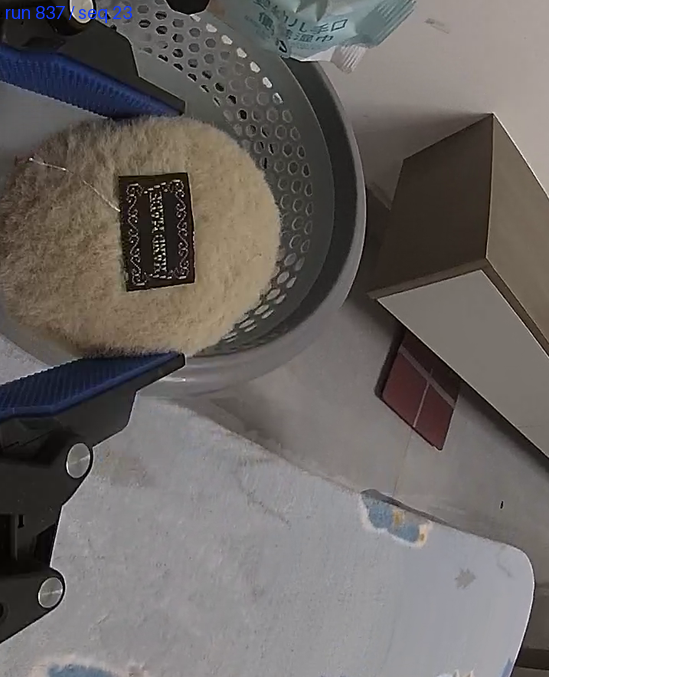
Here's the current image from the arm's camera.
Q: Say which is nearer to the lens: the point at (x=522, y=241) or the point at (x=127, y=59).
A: point at (x=127, y=59)
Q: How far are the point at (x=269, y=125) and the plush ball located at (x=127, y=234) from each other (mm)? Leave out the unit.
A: 258
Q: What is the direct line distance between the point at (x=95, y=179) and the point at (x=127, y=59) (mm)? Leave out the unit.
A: 28
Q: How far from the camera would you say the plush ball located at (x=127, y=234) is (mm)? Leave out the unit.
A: 99
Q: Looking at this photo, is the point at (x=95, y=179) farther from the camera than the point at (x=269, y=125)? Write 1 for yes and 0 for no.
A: 0
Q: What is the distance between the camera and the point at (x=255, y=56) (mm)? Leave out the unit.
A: 287
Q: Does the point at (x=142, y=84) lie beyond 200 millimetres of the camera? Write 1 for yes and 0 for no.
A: 0
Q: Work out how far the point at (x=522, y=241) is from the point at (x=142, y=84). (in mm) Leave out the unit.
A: 675
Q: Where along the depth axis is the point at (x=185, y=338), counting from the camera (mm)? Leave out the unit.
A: 114
